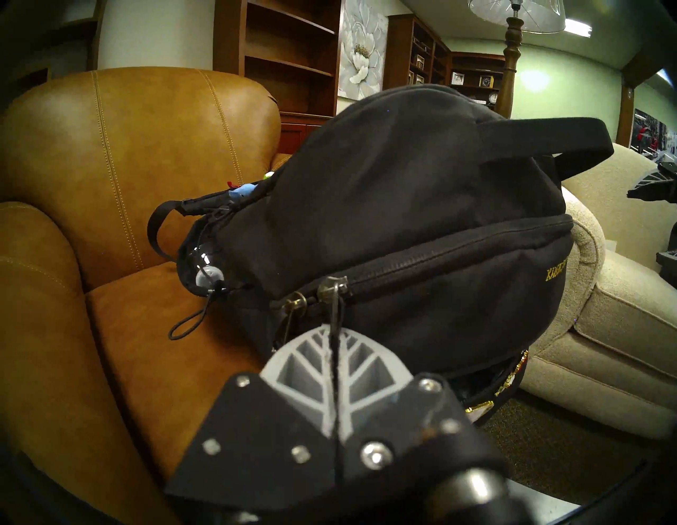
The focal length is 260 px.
**what is distance between the metal slider near (332, 287) and the spot at (524, 68)**
493 cm

**what is distance between the spot at (468, 53) and the spot at (496, 213)**
477 cm

**what is distance between the spot at (580, 386) and the spot at (403, 54)**
335 cm

**what is distance between the spot at (398, 235) and the spot at (440, 48)**
447 cm

